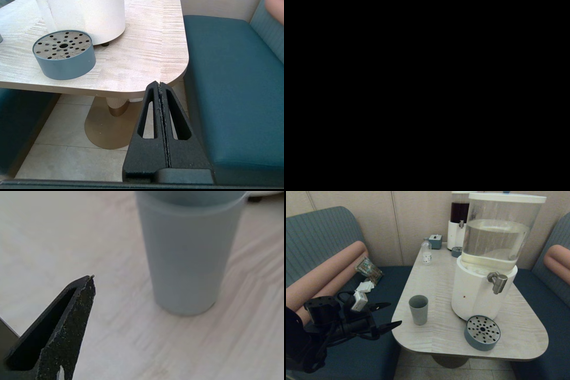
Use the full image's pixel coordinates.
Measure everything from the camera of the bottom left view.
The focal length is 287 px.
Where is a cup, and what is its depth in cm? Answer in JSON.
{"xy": [190, 230], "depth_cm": 19.3}
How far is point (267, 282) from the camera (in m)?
0.297
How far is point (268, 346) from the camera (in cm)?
25.0
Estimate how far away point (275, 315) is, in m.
0.270
